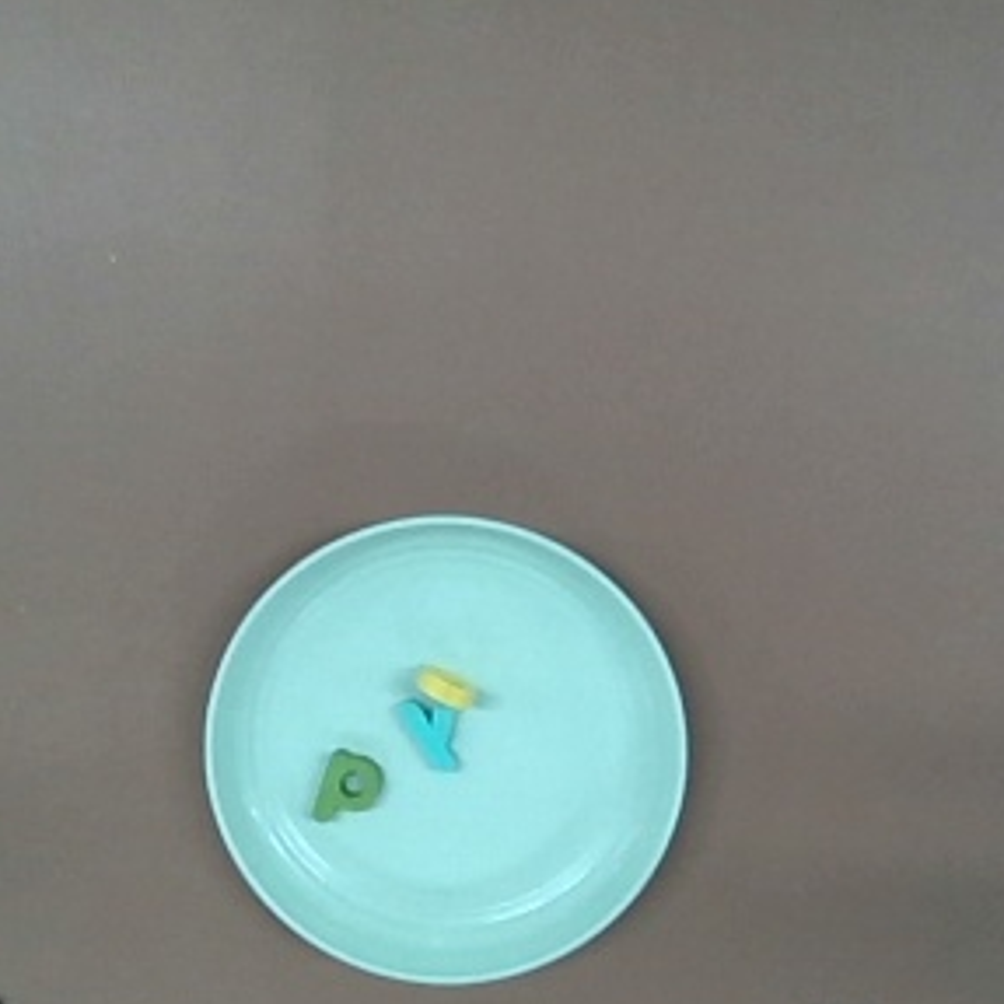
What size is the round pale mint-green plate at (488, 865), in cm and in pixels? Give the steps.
Physical span: about 19.8 cm
Edge pixels: (208, 750), (687, 750)
Span in the image = 687 - 208 = 479 px
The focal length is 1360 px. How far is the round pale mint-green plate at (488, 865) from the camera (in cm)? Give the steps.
Distance from the camera = focal length * physical span / span in the image = 1360 * 19.8 / 479 = 56.2 cm
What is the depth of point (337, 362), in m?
0.560
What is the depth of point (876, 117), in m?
0.543
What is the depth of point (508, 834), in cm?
58.0
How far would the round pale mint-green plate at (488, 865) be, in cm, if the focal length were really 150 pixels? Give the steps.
Distance from the camera = focal length * physical span / span in the image = 150 * 19.8 / 479 = 6.2 cm
